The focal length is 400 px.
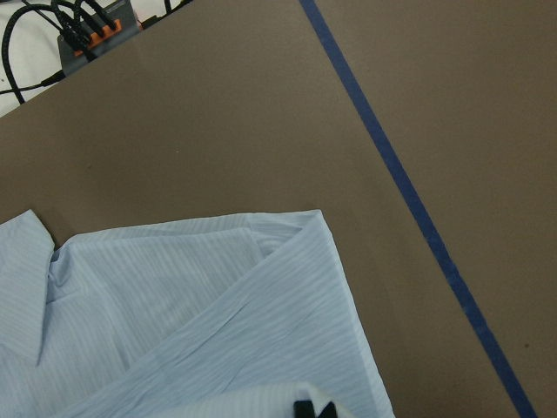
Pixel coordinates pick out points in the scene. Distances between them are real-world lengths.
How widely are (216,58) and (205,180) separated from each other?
99mm

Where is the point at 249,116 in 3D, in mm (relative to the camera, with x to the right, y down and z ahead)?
(-24, -72, 315)

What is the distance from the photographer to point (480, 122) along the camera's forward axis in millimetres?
289

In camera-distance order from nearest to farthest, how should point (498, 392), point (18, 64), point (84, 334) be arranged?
1. point (498, 392)
2. point (84, 334)
3. point (18, 64)

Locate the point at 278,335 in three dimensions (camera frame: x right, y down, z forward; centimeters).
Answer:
(-0.1, 9.3, 29.3)

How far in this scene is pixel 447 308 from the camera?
281 millimetres

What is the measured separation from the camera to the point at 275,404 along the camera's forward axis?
0.520ft

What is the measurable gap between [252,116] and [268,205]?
0.233 feet

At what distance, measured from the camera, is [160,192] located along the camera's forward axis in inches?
12.65

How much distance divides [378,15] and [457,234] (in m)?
0.174

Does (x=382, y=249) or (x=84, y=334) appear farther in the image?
(x=84, y=334)

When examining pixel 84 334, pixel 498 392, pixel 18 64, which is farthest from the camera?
pixel 18 64

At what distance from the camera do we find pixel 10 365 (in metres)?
0.327

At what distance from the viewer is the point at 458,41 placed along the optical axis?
296 mm

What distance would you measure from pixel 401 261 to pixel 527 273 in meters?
0.084

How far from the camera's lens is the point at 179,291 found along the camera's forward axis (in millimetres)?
310

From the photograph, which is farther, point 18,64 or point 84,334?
point 18,64

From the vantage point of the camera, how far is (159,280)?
0.313 meters

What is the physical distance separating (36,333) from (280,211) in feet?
0.723

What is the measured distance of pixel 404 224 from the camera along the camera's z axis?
29.0 cm

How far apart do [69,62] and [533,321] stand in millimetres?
475

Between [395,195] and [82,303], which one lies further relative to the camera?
[82,303]

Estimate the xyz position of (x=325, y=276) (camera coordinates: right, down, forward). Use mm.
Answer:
(33, 49, 285)
